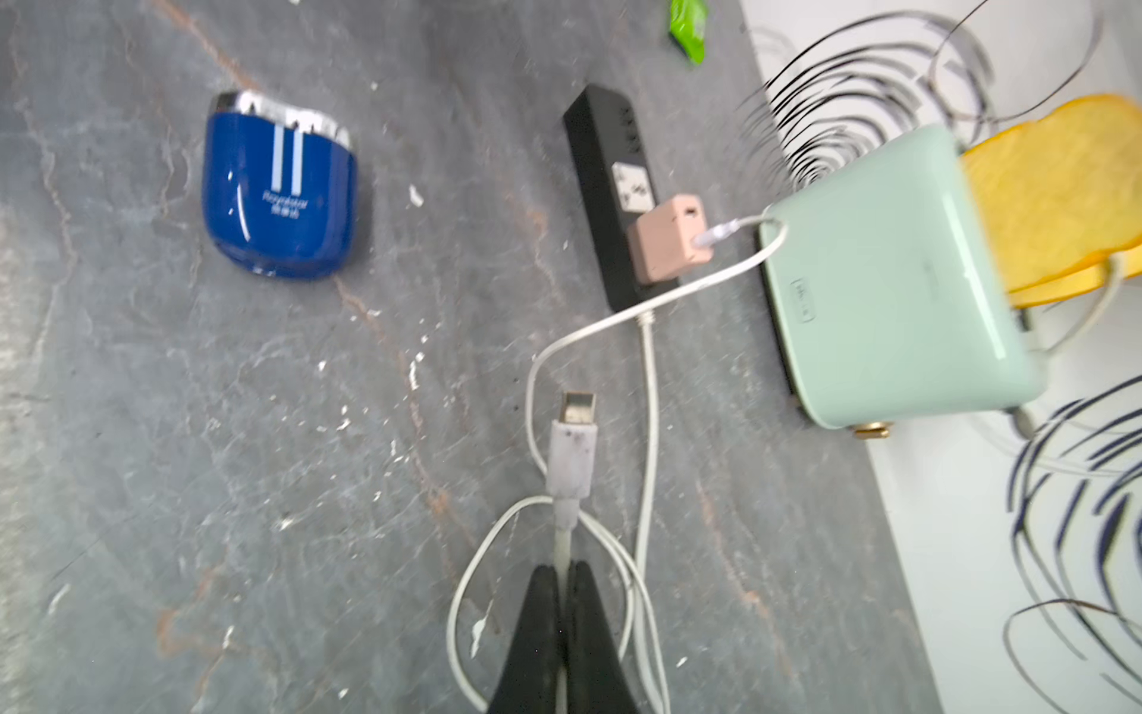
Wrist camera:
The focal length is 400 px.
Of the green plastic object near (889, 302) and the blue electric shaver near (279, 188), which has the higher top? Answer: The green plastic object
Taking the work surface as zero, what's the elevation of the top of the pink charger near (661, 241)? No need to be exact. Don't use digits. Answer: Eight centimetres
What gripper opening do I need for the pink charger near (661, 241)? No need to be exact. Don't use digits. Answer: Five centimetres
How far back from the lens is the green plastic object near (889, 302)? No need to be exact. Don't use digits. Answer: Thirty-three centimetres
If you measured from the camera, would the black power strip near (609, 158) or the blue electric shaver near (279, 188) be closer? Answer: The blue electric shaver
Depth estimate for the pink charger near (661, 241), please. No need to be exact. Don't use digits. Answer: Twenty-five centimetres
